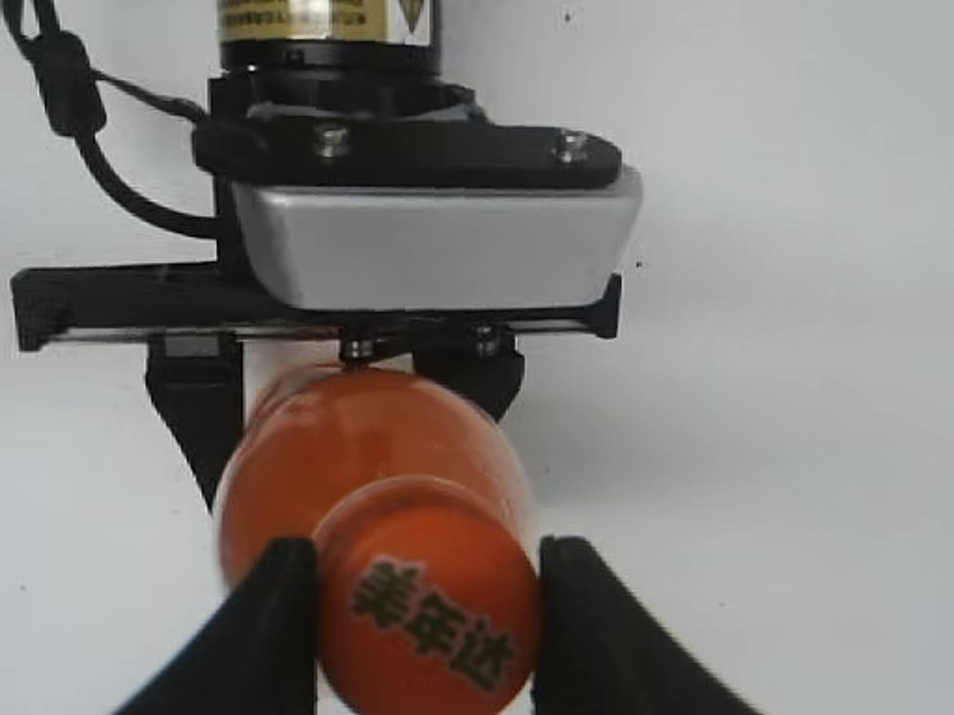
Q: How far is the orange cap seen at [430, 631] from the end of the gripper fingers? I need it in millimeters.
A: 14 mm
